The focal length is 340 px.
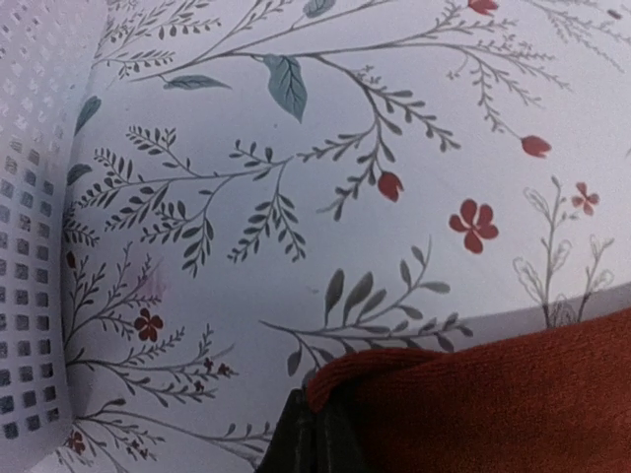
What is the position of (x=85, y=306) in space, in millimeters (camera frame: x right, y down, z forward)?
(-108, 36, 132)

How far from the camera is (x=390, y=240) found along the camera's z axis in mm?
106

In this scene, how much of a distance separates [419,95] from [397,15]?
0.149 feet

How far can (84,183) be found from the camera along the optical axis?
0.148 meters

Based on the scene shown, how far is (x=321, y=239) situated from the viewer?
0.112 meters

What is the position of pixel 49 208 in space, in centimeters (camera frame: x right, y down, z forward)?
(-12.7, -1.1, 12.8)

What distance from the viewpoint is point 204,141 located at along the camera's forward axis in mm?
132

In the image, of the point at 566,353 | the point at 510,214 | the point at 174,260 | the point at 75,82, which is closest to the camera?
the point at 566,353

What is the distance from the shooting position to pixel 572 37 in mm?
102

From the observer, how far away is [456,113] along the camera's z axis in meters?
0.109

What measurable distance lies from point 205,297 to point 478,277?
95 millimetres

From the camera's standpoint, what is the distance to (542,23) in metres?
0.107

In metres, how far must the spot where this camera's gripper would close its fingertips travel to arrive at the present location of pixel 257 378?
0.023

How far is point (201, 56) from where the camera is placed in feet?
0.474

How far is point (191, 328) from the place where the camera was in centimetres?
11.7

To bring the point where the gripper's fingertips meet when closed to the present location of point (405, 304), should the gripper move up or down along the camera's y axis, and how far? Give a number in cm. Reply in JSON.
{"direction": "up", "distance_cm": 2.9}

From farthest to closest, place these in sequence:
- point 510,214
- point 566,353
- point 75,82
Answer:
point 75,82, point 510,214, point 566,353

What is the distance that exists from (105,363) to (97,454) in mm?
53

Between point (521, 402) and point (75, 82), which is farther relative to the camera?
point (75, 82)

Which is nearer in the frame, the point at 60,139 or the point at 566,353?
the point at 566,353

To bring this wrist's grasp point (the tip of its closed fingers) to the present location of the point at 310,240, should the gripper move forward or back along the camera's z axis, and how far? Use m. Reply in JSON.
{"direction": "forward", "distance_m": 0.019}

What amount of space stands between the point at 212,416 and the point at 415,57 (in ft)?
0.518

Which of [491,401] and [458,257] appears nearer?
[491,401]

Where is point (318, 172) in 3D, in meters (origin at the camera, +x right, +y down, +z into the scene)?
(0.002, -0.021, 0.117)

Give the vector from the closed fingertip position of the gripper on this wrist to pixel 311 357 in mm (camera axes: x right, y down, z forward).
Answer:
(-1, -11, 11)

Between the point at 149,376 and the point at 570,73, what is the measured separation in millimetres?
214

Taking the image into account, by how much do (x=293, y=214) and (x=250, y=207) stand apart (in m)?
0.017
